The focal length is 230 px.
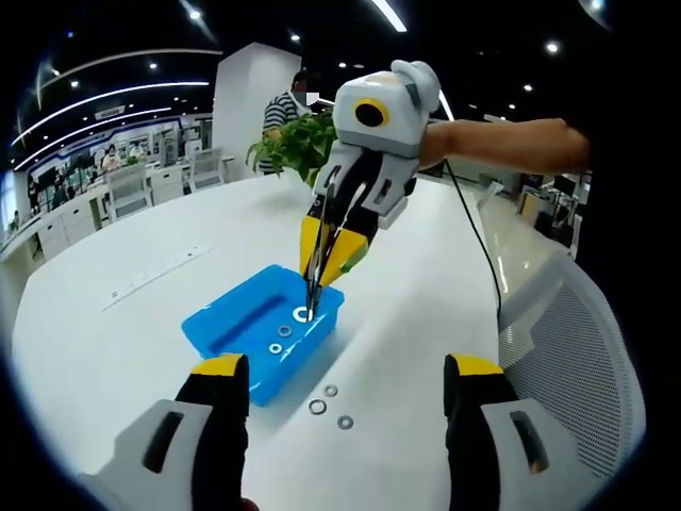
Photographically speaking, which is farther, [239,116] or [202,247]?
[239,116]

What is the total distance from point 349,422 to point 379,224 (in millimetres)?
190

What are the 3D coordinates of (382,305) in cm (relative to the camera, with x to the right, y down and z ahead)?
(5.8, 7.5, 34.2)

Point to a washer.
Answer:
(303,313)

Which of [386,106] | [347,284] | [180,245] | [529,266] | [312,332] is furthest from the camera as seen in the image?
[529,266]

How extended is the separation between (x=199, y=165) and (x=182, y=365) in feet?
9.209

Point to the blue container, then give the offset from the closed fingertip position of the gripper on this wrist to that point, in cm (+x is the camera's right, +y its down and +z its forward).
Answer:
(229, 320), offset (-15.3, 2.4, 13.8)

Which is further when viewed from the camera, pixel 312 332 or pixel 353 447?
pixel 312 332

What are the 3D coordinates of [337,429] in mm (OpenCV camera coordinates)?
(-7, 166, 169)

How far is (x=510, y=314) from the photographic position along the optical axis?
0.317 metres

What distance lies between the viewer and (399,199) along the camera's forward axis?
17.3 centimetres

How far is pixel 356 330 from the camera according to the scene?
0.292 meters

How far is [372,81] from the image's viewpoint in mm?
128

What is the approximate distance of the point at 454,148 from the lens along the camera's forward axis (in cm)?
22.3

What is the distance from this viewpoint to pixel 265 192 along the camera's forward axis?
879mm

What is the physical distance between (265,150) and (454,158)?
22.30 inches

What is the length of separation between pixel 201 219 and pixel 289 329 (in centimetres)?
51.7

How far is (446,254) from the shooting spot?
0.517m

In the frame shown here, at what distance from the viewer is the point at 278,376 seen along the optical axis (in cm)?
18.5
